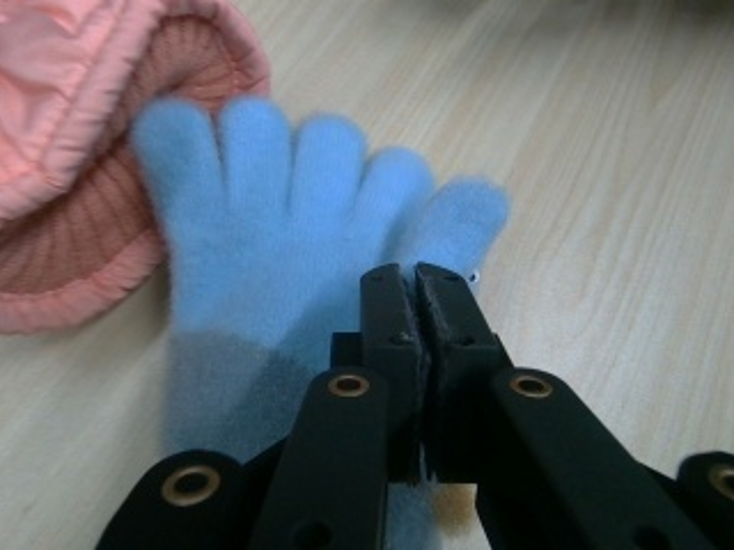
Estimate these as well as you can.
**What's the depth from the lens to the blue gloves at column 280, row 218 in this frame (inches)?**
The blue gloves at column 280, row 218 sits about 4.7 in away.

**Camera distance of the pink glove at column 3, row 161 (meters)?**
Estimated at 0.096 m.

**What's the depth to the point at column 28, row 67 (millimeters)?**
Roughly 103 mm.

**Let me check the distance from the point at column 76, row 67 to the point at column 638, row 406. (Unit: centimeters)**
17.1 cm

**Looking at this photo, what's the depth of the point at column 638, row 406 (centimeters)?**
Looks like 15.1 cm.

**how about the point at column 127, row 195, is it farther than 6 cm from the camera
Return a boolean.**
True

